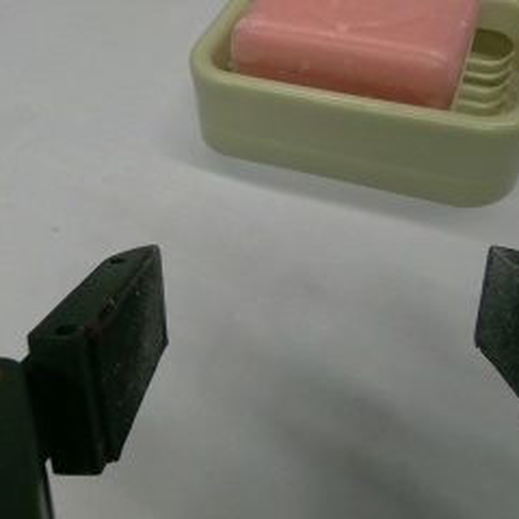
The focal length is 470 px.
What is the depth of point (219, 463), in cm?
12.4
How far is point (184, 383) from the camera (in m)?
0.137
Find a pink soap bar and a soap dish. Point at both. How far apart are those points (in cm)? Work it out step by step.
Pink soap bar: at (379, 48), depth ≈ 14.7 cm
Soap dish: at (440, 156), depth ≈ 15.2 cm
Offset in the image plane ≈ 3.9 cm
Depth offset = 15.2 − 14.7 = 0.5 cm
Straight-line distance = √(offset in the image plane² + depth offset²) = √(3.9² + 0.5²) = 3.9 cm
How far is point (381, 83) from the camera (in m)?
0.149
